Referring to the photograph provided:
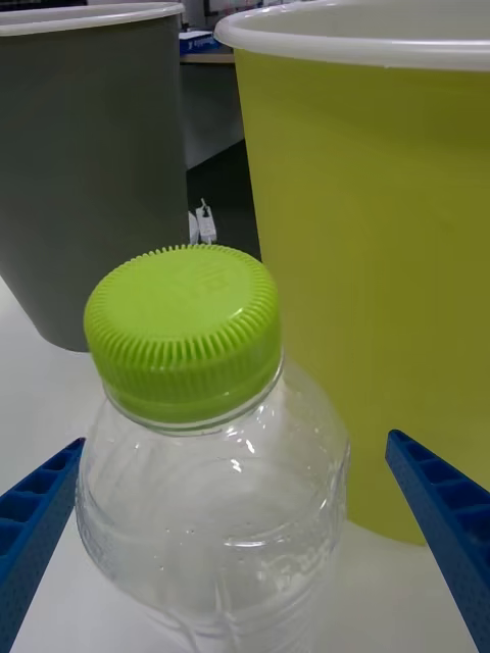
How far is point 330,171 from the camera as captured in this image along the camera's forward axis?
0.100 meters

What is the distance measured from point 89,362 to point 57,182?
15.8 centimetres

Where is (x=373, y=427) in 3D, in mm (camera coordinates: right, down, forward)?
(52, 38, 158)

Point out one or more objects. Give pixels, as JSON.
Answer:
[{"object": "lime-green cap", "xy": [186, 333]}]

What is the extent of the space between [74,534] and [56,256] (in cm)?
18.1

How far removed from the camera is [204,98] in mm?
2613

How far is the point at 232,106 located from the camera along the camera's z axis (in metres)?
2.901

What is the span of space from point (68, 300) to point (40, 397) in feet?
0.268

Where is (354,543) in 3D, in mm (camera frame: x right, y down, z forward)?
(64, 121, 225)

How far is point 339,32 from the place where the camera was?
196mm

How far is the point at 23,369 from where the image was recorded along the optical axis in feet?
1.126

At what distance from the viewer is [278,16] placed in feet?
0.560

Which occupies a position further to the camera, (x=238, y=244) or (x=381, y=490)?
(x=238, y=244)

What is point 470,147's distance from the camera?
7.7cm

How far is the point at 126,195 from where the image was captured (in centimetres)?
26.5

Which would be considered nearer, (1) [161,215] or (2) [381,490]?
(2) [381,490]

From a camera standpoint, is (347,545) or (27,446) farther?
(27,446)

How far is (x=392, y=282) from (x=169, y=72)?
0.224m
